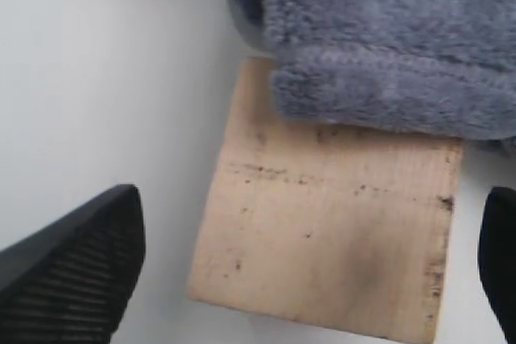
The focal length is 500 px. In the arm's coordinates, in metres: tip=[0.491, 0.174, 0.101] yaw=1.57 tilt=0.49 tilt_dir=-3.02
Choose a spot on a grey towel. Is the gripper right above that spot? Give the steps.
Grey towel: at (428, 17)
Where the gripper would land: (313, 238)
Error right in the picture ≈ 0.031 m
Error up in the picture ≈ 0.062 m
Picture right, in the arm's axes = (cos(yaw), sin(yaw)) = (cos(1.57), sin(1.57)) = (0.001, 1.000)
Picture up, in the arm's axes = (-sin(yaw), cos(yaw)) = (-1.000, 0.001)
Move = error right × picture right + error up × picture up = 0.031 × (0.001, 1.000) + 0.062 × (-1.000, 0.001) = (-0.062, 0.031) m
Target = tip + move = (0.491, 0.174) + (-0.062, 0.031) = (0.429, 0.205) m
Length of the move = √((-0.062)² + 0.031²) = 0.069 m
Lined up (within 0.02 m)? 0.069 ≥ 0.02, so no
